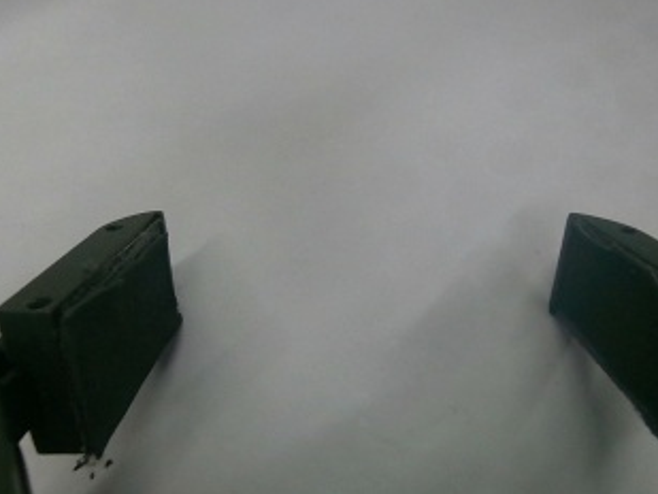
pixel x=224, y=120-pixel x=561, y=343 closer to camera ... pixel x=561, y=343
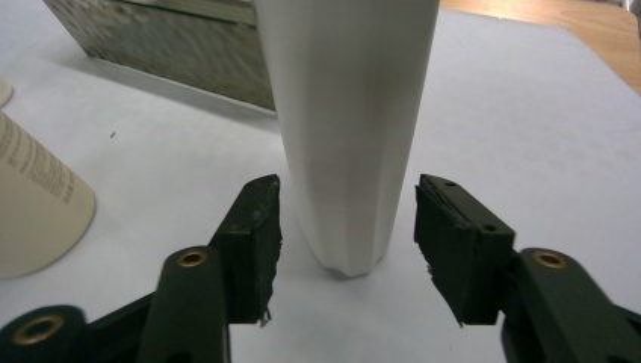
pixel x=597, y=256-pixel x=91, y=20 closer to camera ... pixel x=597, y=256
